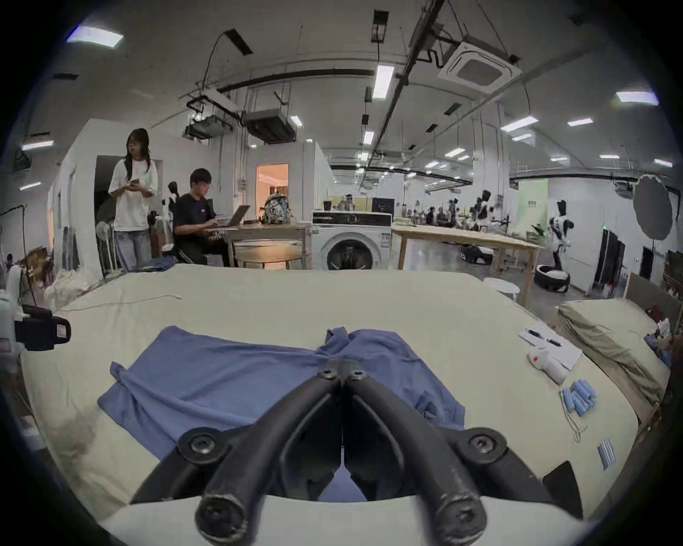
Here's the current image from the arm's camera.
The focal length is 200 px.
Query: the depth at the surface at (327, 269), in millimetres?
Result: ~1574 millimetres
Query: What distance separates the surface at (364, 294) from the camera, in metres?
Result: ~0.727 metres
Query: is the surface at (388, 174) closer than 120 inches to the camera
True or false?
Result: false
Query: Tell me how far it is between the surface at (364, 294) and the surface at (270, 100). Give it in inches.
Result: ~309.6 inches
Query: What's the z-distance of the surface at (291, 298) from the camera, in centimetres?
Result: ~68.2 centimetres
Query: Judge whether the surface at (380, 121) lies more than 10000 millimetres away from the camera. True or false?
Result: false
